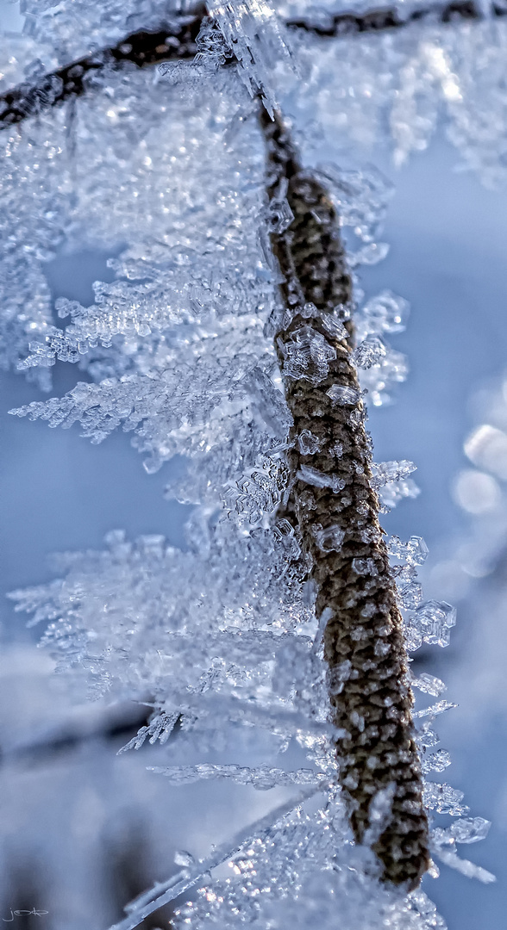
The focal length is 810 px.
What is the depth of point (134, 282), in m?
0.044
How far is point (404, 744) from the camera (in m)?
0.029
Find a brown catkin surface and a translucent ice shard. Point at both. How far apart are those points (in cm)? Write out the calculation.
Brown catkin surface: pixel (356, 519), depth ~ 3.1 cm
Translucent ice shard: pixel (308, 356), depth ~ 3.3 cm
Difference across the image ~ 0.7 cm
Depth difference = 3.3 - 3.1 = 0.2 cm
Straight-line distance = sqrt(difference across the image**2 + depth difference**2) = sqrt(0.7**2 + 0.2**2) = 0.7 cm
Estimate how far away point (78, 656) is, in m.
0.045
